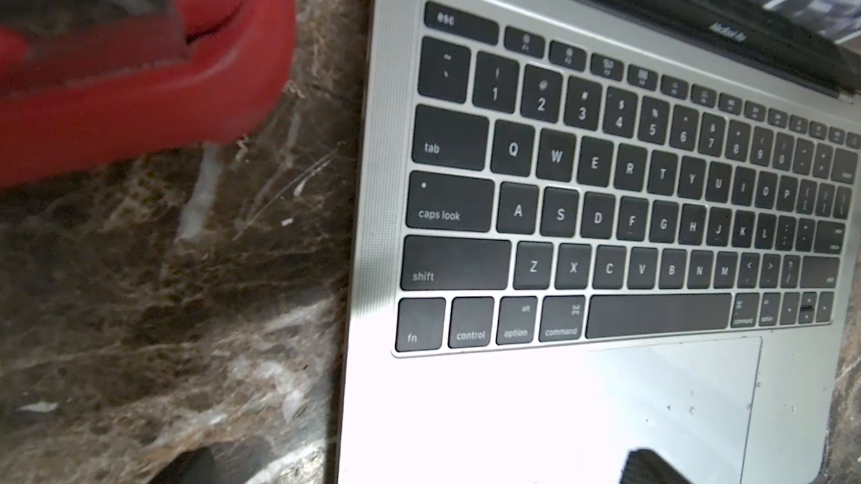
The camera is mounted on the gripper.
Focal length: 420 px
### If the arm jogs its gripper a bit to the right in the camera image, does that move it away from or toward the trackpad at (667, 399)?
Toward.

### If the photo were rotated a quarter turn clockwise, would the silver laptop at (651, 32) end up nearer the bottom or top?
Bottom.

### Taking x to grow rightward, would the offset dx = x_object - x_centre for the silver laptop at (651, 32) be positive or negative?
Positive.

